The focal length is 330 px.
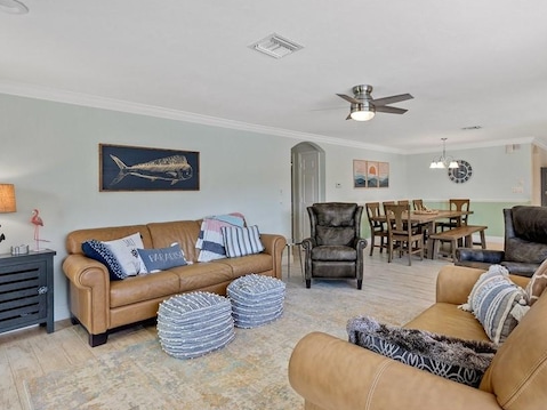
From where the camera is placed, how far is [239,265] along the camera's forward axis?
146 inches

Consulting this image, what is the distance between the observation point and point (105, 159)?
3856 millimetres

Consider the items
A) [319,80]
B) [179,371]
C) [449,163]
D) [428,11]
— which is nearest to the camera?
[428,11]

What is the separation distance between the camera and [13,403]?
223cm

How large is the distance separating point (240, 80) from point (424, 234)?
4600mm

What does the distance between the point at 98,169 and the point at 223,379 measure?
8.74 feet

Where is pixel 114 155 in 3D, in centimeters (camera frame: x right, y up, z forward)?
(-174, 55, 391)

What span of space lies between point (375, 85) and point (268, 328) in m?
2.49

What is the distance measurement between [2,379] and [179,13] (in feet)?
8.81

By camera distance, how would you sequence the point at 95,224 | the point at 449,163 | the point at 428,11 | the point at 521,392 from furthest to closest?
the point at 449,163, the point at 95,224, the point at 428,11, the point at 521,392

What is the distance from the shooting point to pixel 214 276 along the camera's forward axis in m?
3.49

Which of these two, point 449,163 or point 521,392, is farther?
point 449,163

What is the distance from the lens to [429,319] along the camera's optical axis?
1.94 m

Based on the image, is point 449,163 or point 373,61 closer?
point 373,61

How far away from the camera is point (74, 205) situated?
12.1 feet

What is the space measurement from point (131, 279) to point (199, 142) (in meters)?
2.10

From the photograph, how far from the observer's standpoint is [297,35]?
2.17 m

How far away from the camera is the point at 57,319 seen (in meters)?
3.53

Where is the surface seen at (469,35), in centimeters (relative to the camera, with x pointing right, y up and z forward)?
(132, 114, 207)

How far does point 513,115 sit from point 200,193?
14.9 feet

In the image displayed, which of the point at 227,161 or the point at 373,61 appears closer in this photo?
the point at 373,61

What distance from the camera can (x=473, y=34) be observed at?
2.06 m

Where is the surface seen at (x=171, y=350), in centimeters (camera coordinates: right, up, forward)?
(-75, -109, 263)
